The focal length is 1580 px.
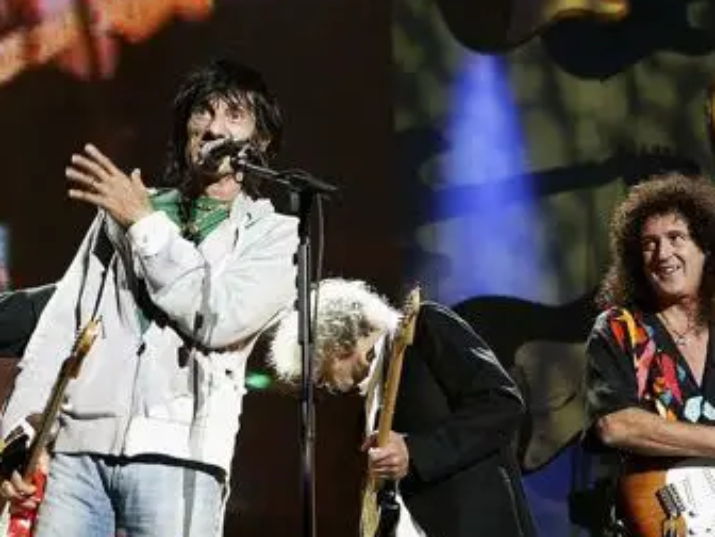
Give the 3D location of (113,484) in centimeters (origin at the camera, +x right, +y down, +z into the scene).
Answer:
(-52, 46, 337)

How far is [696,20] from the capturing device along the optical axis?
23.6 feet

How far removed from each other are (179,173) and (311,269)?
0.39m

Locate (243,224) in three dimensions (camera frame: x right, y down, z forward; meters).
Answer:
(-0.26, -0.10, 3.66)

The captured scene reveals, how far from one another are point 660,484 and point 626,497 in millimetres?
107

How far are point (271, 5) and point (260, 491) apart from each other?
2.00 m

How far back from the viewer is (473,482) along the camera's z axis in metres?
4.39

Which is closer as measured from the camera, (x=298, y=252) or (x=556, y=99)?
(x=298, y=252)

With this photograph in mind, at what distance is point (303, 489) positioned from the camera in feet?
10.8

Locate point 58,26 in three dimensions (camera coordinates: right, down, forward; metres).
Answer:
(-1.19, -0.96, 6.27)

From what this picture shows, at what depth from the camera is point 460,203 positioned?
681 centimetres

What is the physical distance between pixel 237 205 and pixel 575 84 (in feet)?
11.9

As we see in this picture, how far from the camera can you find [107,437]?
336 cm

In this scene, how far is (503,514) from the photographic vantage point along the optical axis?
4.38 meters

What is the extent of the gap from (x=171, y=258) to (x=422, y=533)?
1.39m

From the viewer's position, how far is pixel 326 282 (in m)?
4.89

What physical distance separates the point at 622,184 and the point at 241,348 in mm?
3732

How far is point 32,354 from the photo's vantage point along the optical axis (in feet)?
11.7

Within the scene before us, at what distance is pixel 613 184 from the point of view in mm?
6991

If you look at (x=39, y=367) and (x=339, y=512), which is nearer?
(x=39, y=367)
